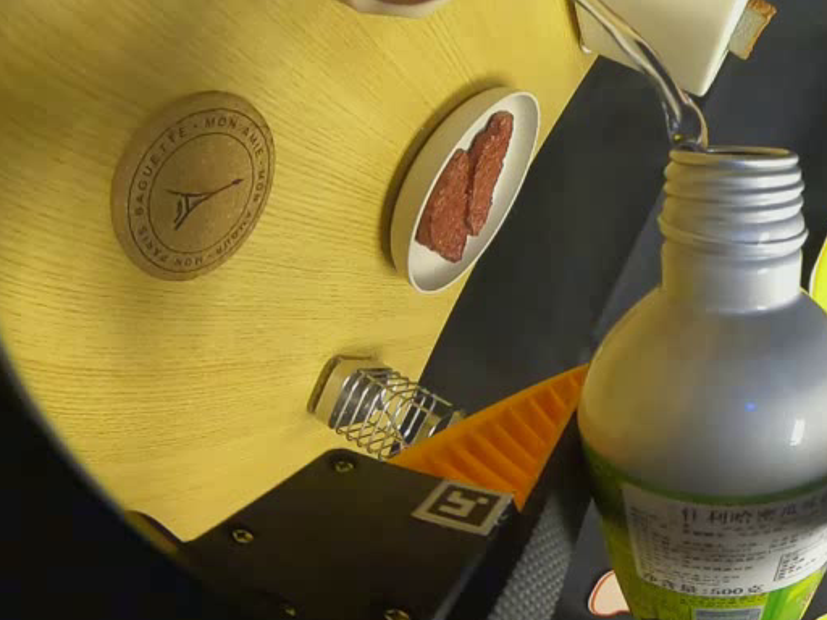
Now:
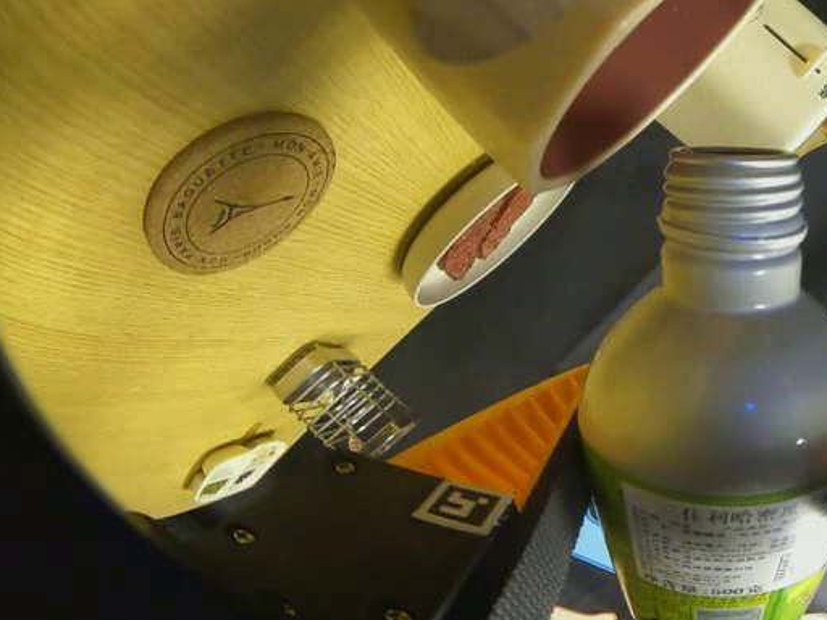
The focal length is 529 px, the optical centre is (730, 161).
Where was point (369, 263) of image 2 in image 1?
[354, 256]
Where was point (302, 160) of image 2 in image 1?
[238, 137]
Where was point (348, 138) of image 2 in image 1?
[278, 112]
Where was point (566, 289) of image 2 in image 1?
[577, 247]
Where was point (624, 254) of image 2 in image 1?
[621, 197]
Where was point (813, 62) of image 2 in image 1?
out of view
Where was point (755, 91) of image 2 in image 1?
out of view
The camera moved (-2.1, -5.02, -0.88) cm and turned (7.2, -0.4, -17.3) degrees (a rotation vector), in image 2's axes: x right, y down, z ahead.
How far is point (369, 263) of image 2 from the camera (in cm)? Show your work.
In image 1: (354, 256)
Lens distortion: too large to triangulate
Estimated depth ≈ 28.6 cm
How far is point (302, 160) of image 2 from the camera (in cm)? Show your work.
In image 1: (238, 137)
Lens distortion: too large to triangulate
Estimated depth ≈ 15.6 cm
